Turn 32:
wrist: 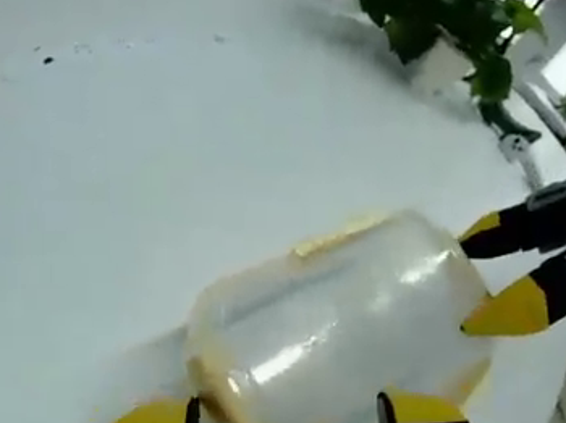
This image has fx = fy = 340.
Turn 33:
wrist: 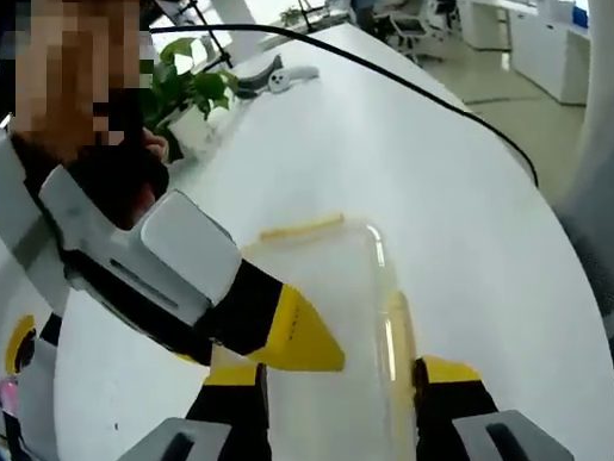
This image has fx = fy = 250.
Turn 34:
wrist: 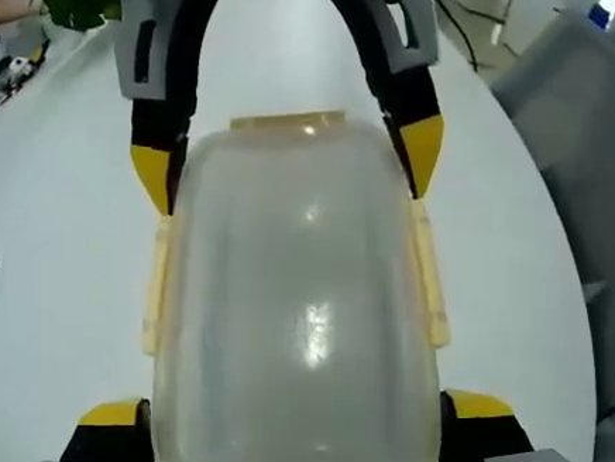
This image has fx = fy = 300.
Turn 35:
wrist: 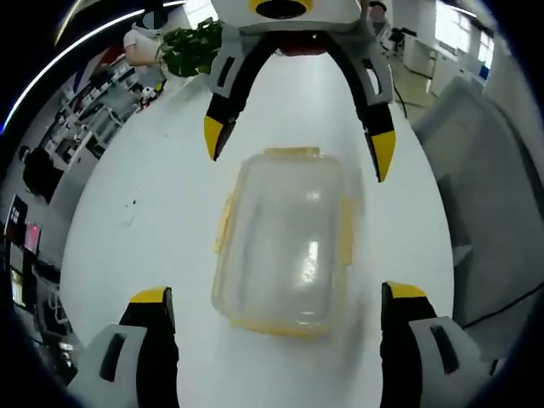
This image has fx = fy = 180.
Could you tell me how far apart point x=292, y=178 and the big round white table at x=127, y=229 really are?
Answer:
roughly 350 mm
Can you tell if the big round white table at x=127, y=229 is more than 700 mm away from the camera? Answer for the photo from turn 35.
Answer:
No.
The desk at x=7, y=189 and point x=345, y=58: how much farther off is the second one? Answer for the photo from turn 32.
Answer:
About 327 mm further away.
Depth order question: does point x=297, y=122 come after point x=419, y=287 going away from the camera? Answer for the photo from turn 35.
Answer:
Yes.
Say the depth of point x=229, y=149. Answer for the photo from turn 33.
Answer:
479 mm or so.
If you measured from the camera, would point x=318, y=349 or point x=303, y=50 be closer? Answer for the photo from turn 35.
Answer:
Point x=303, y=50 is nearer.
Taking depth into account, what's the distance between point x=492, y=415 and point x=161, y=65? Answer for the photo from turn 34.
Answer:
It's about 179 mm.
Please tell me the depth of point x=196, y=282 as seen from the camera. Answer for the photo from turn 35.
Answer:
It's 211 mm away.
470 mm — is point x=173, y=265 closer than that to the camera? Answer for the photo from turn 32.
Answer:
Yes.
